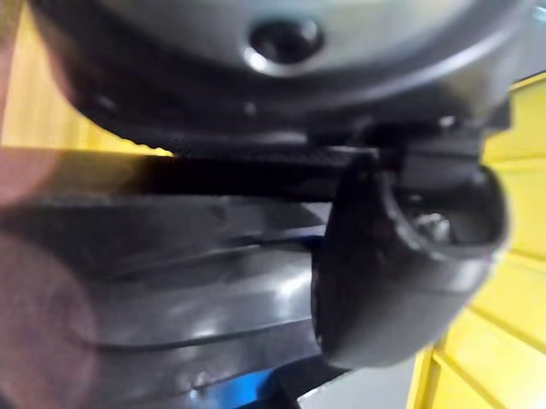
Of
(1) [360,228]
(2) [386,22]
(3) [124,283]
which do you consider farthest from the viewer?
(3) [124,283]

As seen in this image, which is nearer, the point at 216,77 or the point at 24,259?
the point at 216,77

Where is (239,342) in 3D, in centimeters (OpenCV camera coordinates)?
(-1.7, 4.8, 9.9)

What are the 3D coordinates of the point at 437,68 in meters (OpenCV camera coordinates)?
(0.025, -0.024, 0.041)

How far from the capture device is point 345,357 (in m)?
0.078

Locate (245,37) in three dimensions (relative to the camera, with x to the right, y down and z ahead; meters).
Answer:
(-0.006, -0.029, 0.040)

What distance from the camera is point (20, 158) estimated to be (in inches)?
3.27

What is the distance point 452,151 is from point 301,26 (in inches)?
1.48

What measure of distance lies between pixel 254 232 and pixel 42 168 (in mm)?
65

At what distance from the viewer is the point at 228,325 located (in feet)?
0.315

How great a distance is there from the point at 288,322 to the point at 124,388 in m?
0.063

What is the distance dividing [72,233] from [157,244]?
22 millimetres

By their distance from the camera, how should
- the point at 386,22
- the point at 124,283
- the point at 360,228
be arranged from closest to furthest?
the point at 386,22, the point at 360,228, the point at 124,283

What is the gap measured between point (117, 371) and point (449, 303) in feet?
0.347

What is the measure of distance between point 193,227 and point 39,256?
0.139 ft

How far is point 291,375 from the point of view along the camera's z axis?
11.8 centimetres

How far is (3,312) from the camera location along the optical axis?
0.234 feet

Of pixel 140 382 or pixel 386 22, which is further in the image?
pixel 140 382

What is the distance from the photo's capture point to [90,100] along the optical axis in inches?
2.02

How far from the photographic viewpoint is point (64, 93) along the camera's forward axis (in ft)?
0.179

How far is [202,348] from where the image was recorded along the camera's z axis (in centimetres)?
9.6

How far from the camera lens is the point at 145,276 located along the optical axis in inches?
3.34

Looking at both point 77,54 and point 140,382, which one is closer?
point 77,54
